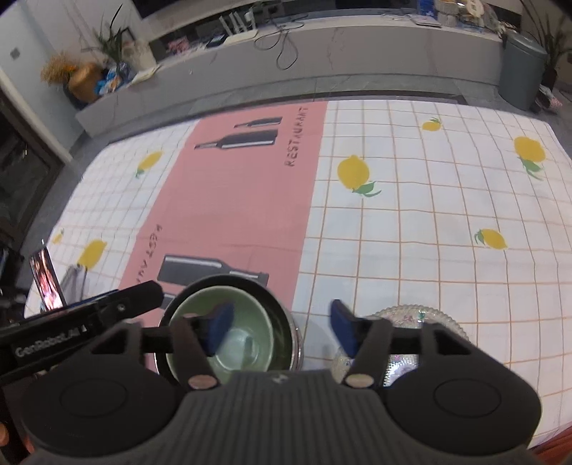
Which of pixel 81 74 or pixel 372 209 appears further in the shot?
pixel 81 74

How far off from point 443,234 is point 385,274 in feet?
0.308

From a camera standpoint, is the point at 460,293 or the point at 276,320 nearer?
the point at 276,320

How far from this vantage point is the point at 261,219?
36.2 cm

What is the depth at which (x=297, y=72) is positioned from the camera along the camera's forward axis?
1246 millimetres

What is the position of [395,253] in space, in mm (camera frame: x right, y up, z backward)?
(132, -13, -291)

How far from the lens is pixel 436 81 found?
1054 millimetres

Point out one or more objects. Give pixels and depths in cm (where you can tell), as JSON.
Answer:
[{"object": "clear patterned glass plate", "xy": [429, 316]}, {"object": "steel bowl", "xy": [286, 315], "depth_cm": 19.6}, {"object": "pink strip", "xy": [232, 200], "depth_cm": 39.5}, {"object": "green bowl", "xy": [243, 322]}, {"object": "lit phone", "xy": [47, 282]}]

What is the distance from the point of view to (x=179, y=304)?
22.2 centimetres

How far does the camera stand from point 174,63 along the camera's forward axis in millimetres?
1277

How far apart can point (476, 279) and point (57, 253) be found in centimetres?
80.1

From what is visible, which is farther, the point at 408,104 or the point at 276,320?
the point at 408,104

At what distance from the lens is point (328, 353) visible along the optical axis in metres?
0.258

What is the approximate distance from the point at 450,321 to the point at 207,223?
0.337 meters

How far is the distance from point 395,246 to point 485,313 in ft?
0.449

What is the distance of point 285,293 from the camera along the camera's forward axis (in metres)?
0.303

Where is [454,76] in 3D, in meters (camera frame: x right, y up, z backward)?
(0.939, 0.899, -1.024)

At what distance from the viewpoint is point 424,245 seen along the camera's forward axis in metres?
0.285
